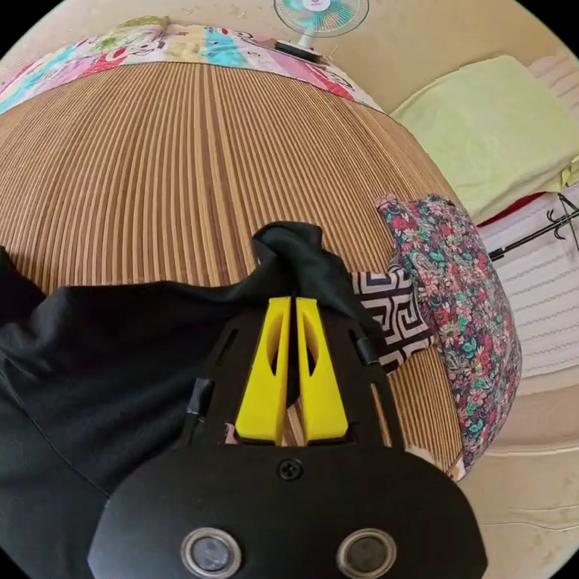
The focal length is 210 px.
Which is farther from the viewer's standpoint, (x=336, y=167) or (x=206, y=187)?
(x=336, y=167)

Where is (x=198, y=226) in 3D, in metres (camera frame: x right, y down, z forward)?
(-0.087, -0.062, 0.190)

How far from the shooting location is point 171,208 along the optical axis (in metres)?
0.186

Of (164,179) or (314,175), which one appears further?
(314,175)

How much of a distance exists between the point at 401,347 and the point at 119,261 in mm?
298

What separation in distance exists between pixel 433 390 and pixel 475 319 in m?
0.131

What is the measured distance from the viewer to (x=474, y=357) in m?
0.240

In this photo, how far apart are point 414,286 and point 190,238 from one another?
10.77 inches

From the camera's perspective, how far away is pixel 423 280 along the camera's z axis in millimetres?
254

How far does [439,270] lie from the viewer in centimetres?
26.8

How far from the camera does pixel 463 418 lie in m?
0.228

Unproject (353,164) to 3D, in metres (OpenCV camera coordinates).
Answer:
(0.112, -0.222, 0.335)

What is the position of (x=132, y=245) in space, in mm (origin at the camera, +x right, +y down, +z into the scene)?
(-140, -41, 159)

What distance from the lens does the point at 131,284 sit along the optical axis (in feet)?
0.480

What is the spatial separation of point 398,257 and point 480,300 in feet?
0.645

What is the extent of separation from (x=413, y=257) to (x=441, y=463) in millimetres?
309

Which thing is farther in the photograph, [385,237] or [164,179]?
[385,237]

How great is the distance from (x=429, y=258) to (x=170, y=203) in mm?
337

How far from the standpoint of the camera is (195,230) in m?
0.188

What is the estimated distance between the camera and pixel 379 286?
0.232 metres

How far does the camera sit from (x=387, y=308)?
227 mm
